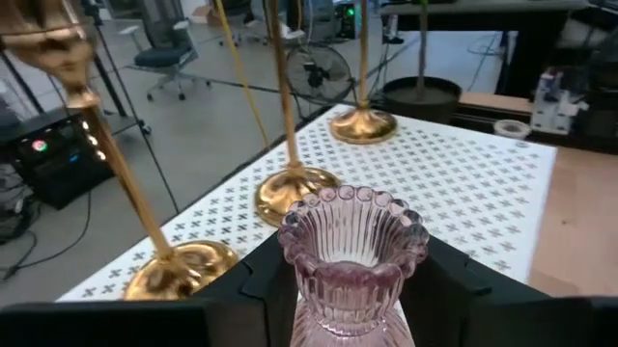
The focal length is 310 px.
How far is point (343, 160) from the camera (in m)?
0.274
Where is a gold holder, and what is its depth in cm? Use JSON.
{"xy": [45, 32], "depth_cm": 9.1}
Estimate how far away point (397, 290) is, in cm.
8.0
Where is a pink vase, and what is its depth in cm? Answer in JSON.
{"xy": [354, 237], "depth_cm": 10.0}
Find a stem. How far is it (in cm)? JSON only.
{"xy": [423, 15], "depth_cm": 43.3}
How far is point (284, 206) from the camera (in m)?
0.218
